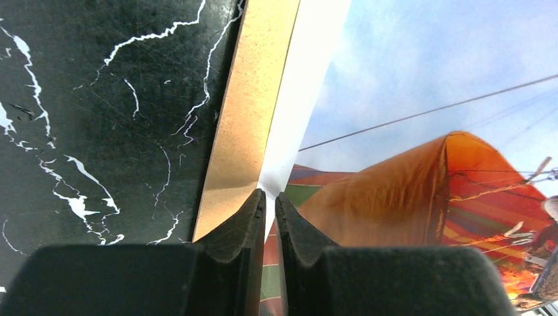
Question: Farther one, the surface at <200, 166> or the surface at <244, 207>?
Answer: surface at <200, 166>

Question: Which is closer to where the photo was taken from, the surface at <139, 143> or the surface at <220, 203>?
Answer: surface at <139, 143>

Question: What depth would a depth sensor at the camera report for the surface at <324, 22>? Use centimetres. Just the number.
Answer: 10.1

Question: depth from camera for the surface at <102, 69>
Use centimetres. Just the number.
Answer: 9.0

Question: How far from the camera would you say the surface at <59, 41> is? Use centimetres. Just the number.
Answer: 8.1

